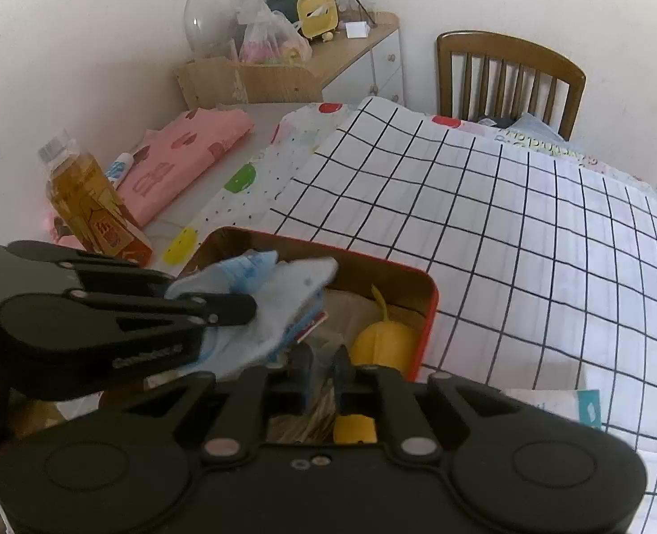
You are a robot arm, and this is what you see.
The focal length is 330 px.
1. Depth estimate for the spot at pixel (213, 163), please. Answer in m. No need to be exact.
Roughly 0.45 meters from the viewpoint.
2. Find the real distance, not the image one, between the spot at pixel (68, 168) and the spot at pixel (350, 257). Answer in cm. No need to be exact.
Around 28 centimeters.
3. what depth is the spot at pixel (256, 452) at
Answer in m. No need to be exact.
Maybe 0.05 meters.
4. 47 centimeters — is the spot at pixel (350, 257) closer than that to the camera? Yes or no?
yes
